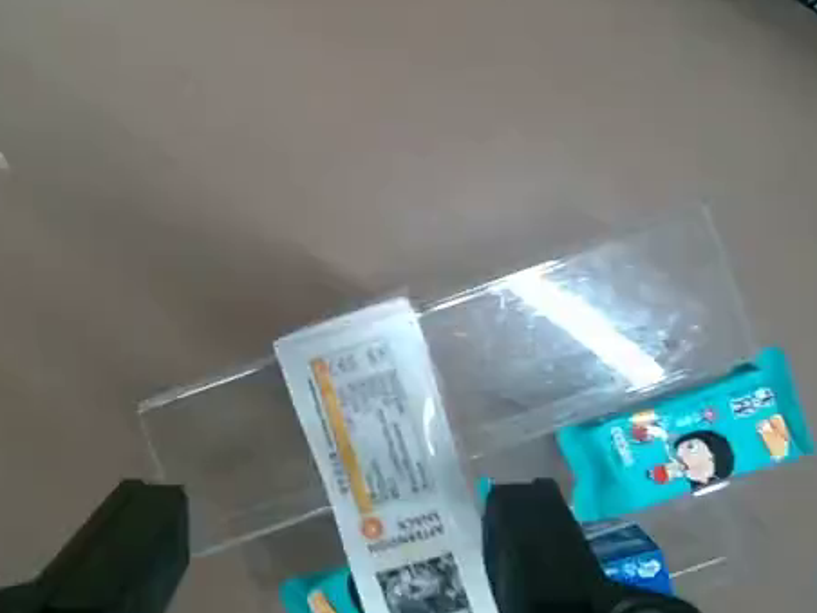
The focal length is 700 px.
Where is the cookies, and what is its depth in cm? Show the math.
Position in the image: (384, 512)
Edge pixels: (339, 531), (469, 487)
Span in pixels = sqrt((469 - 339)^2 + (531 - 487)^2) = 137 px
True span ≈ 3.4 cm
Distance from the camera = focal length * true span / span in pixels = 700 * 3.4 / 137 = 17.4 cm
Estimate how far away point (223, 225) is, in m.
0.484
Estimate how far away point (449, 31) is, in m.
0.478
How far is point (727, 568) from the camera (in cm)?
47.6
